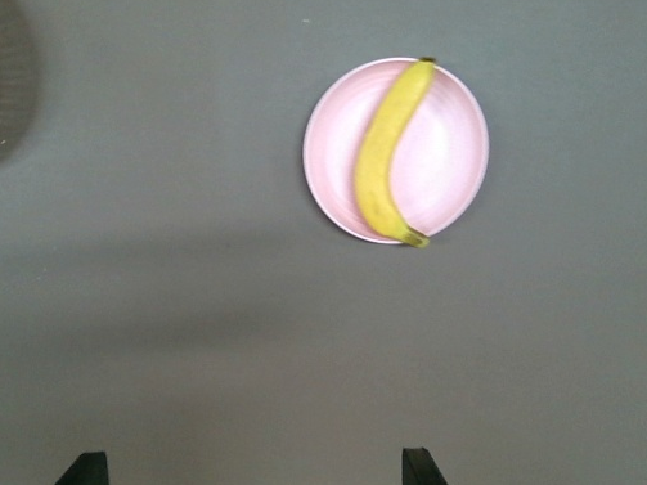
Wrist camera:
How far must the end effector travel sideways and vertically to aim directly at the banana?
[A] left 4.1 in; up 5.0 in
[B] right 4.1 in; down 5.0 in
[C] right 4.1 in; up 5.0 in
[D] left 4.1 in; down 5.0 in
C

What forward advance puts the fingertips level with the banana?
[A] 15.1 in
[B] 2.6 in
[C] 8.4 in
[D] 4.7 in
A

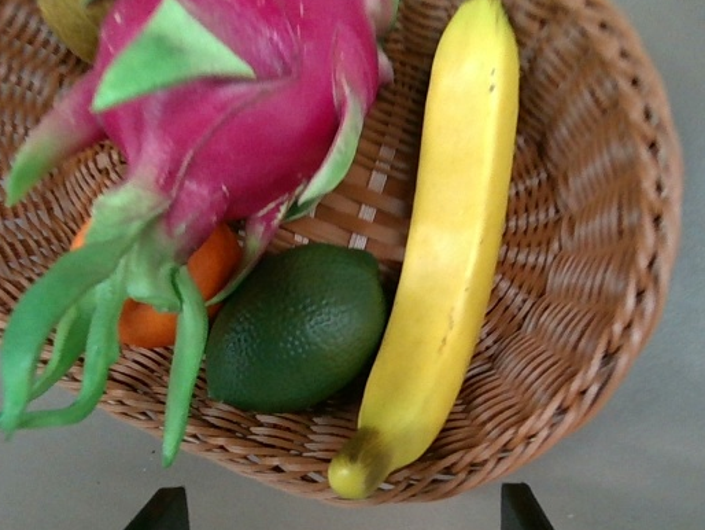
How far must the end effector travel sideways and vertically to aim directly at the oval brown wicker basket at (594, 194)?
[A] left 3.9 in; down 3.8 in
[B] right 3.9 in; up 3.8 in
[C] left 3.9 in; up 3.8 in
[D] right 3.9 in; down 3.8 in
B

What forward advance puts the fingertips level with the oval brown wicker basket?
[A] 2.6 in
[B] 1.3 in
A

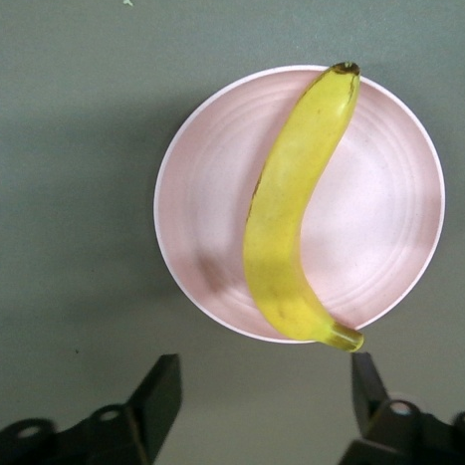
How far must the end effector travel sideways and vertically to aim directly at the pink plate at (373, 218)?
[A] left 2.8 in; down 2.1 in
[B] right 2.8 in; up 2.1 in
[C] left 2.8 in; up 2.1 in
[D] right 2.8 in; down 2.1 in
B

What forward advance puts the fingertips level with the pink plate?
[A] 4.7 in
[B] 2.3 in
A

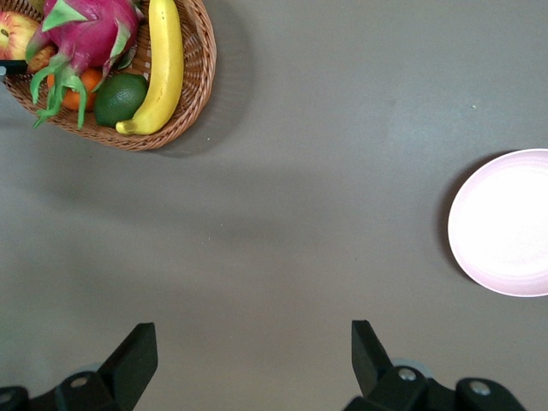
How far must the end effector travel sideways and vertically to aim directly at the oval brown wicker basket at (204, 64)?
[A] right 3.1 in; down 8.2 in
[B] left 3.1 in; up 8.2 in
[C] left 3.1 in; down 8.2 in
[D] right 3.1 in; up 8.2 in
B

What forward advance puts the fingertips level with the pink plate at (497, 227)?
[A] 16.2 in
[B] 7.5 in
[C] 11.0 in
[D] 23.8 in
C

